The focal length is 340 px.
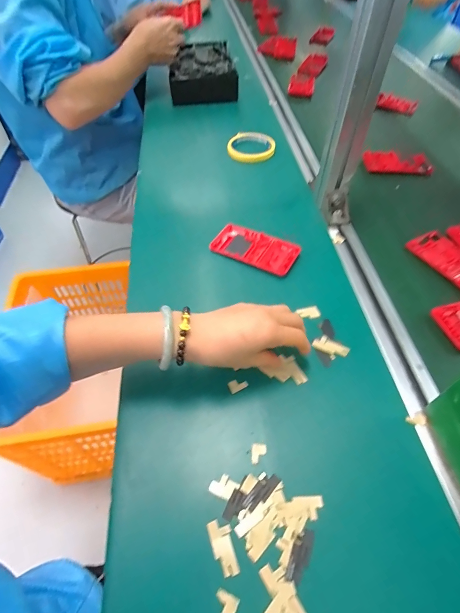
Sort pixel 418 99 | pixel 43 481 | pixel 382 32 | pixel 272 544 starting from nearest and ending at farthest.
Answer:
pixel 272 544, pixel 382 32, pixel 418 99, pixel 43 481

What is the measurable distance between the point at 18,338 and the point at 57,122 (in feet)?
2.020

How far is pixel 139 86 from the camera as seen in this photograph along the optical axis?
0.784 metres

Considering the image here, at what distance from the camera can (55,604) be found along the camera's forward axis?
34.4 centimetres

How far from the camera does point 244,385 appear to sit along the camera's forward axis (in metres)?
0.369

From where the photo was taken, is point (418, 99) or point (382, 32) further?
point (418, 99)

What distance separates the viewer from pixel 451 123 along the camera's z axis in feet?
2.411

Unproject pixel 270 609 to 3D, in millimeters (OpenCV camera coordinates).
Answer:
(31, 233, 258)

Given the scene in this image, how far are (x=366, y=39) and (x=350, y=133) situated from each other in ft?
0.344

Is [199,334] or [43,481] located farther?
[43,481]

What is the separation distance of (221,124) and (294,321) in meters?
0.635

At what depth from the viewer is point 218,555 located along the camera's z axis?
0.279 meters

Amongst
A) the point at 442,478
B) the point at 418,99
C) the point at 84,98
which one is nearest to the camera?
the point at 442,478

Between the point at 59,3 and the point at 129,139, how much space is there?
0.963 feet

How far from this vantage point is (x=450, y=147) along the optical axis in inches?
29.13

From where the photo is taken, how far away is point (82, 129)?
0.771 metres

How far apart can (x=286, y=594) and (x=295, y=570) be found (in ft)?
0.057

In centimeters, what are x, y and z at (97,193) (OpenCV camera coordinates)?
(-34.8, -29.6, 88.3)

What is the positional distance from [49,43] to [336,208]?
574mm

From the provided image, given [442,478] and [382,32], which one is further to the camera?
[382,32]

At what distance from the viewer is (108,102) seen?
72.0cm

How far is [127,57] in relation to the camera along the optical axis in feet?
2.263

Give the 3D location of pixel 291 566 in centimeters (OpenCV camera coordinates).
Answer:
(5.0, 21.2, 27.3)
